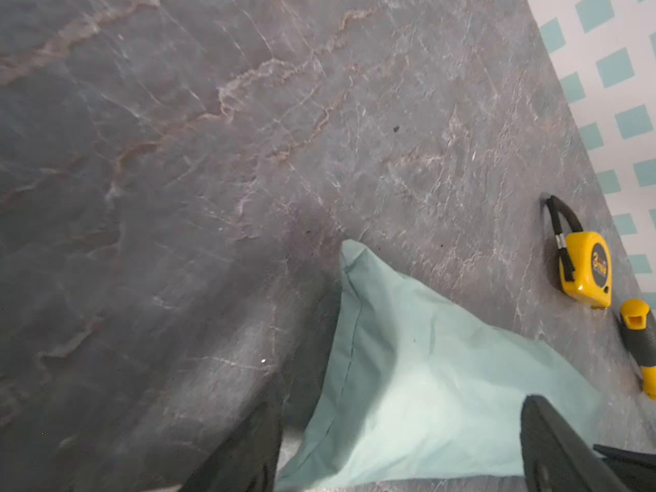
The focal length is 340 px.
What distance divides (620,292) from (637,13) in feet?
0.88

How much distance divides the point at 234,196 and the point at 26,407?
0.258 feet

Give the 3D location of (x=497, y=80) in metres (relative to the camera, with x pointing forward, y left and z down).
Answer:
(0.253, -0.137, -0.126)

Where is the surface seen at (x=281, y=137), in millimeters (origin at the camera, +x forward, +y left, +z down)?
(156, 19, -45)

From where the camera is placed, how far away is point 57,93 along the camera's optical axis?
123 mm

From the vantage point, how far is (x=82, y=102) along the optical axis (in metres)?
0.12

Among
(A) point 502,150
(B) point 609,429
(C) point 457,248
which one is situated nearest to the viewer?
(C) point 457,248

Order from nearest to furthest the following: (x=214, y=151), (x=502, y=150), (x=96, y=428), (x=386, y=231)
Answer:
(x=96, y=428), (x=214, y=151), (x=386, y=231), (x=502, y=150)

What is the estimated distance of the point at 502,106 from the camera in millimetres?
253

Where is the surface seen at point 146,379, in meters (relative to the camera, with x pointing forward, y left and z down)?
(0.124, 0.054, 0.039)

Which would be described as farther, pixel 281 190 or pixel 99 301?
pixel 281 190

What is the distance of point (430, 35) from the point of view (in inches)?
8.58

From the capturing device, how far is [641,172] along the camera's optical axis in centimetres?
33.8

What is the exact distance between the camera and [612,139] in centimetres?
34.3

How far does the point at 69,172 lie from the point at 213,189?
39 millimetres

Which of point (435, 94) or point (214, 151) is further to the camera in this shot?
point (435, 94)

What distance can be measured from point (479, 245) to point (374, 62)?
124mm

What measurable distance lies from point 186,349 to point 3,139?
7.5 centimetres

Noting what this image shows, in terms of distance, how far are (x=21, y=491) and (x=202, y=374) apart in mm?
45

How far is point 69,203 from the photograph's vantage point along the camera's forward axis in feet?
0.40

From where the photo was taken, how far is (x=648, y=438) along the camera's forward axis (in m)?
0.31

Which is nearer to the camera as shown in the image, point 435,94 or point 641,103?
point 435,94

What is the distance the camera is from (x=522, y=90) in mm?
274
